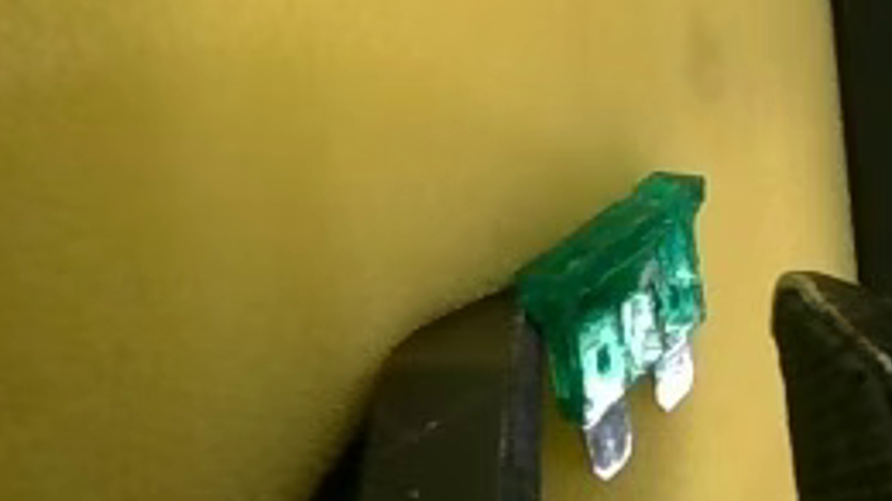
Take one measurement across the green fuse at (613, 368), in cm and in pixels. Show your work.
Physical size ≈ 2.1 cm
Edge pixels: (609, 208), (617, 473)
Size in pixels = √((617 - 609)² + (473 - 208)²) = 265 px
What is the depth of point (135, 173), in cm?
6.9
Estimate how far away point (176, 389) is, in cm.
7.0
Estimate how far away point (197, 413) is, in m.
0.07
